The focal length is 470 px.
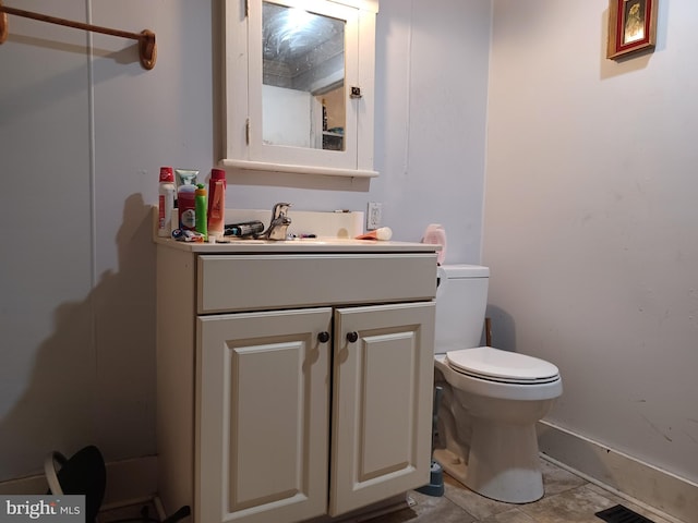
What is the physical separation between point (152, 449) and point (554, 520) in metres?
1.28

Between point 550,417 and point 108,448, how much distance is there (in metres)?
1.61

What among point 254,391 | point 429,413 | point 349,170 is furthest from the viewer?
point 349,170

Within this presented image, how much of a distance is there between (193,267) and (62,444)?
0.77 metres

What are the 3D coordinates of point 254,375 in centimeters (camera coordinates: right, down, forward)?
(-23, 28, 116)

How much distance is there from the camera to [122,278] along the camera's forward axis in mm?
1450

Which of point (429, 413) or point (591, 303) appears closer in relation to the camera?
point (429, 413)

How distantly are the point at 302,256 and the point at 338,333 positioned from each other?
229 millimetres

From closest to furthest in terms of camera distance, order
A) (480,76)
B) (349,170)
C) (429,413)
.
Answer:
(429,413) → (349,170) → (480,76)

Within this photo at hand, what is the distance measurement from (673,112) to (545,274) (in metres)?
0.70

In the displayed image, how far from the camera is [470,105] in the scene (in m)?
2.09

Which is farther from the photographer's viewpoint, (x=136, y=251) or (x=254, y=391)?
(x=136, y=251)

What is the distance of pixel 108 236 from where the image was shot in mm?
1421

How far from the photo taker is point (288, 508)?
1.22 metres

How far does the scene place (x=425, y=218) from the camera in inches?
78.7

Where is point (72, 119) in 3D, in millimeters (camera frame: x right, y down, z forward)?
(-788, -406, 1354)

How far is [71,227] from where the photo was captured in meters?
1.37

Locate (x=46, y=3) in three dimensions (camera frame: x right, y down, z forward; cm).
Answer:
(-83, -71, 130)

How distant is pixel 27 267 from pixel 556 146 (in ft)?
6.09

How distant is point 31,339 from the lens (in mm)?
1343

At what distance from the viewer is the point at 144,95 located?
1.44 meters

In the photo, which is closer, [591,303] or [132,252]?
[132,252]

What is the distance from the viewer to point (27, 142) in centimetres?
131
